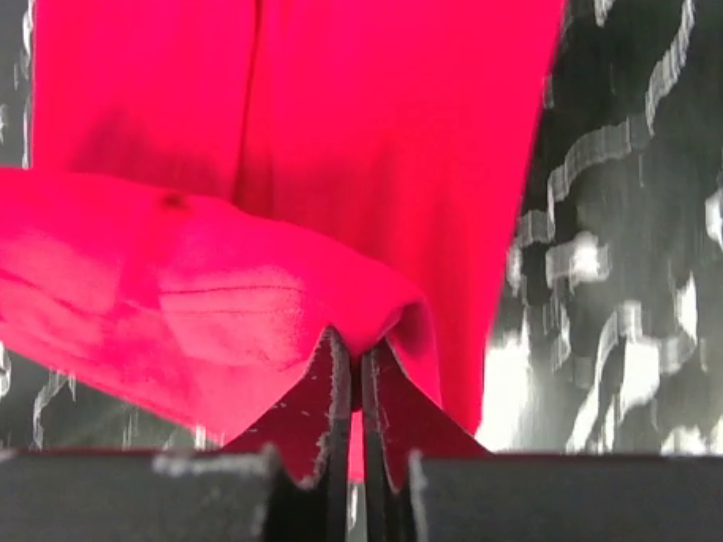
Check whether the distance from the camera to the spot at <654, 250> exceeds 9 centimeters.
yes
